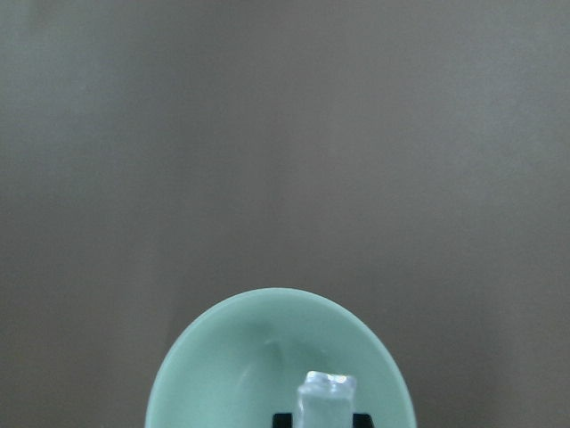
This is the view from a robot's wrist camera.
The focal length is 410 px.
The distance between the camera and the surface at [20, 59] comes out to 39.6 cm.
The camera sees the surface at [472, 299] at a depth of 25.5 cm.
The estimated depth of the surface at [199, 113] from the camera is 33.7 cm.
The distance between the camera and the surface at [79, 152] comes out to 34.6 cm.
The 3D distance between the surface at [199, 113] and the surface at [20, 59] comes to 20.6 cm.
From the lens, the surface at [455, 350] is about 24.7 cm away.
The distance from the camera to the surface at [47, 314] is 30.3 cm.
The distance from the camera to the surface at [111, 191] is 32.8 cm.
